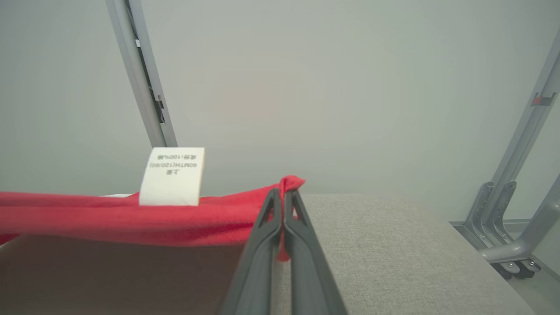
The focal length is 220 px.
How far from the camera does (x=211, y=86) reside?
0.561 metres

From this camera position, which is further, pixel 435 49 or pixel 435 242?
pixel 435 49

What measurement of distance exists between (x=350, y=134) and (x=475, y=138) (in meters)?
0.356

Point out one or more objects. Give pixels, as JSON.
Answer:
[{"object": "white care label", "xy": [171, 176]}]

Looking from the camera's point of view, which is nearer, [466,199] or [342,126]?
[342,126]

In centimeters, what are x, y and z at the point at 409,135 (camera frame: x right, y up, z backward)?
(36.2, 11.0, -59.7)

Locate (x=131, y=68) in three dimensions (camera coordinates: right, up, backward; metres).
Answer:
(-0.376, 0.270, -0.539)

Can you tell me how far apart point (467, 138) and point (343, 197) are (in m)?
0.486

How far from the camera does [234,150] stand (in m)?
0.645

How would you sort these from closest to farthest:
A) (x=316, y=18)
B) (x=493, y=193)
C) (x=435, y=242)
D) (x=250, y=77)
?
(x=435, y=242)
(x=316, y=18)
(x=250, y=77)
(x=493, y=193)

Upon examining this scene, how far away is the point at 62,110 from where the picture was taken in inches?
22.99

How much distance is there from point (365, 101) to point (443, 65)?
7.72 inches

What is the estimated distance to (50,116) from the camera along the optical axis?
1.940 ft

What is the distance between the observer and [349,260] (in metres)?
0.249

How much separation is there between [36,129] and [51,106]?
0.106 metres

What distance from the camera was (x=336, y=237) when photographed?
285 mm

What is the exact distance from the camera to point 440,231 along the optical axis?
0.305 m

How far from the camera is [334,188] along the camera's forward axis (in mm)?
688
